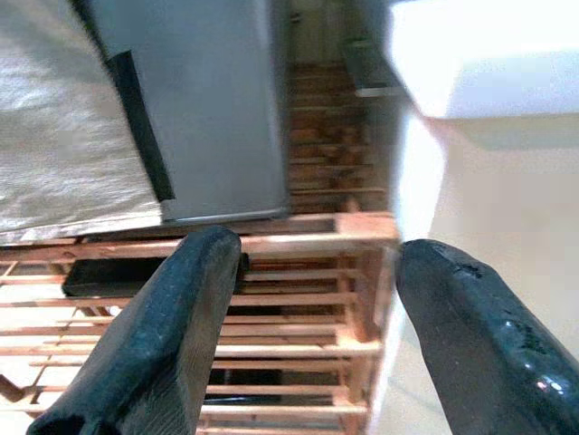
Depth to the surface at (104, 164), please. 295 mm
What distance is the surface at (201, 128) from the camera at? 294 mm
Which is nearer to us in this shot, the surface at (62, 168) or the surface at (440, 380)? the surface at (440, 380)
depth of the surface at (187, 138) relative to the surface at (412, 283), how much more 203 mm
In the actual world, the surface at (412, 283) is how far from the surface at (187, 138)? 246 mm
the camera and the surface at (42, 233) less than 700 mm apart? Return a boolean. true
Can you measure the surface at (62, 168) to the surface at (104, 164)? 31 mm
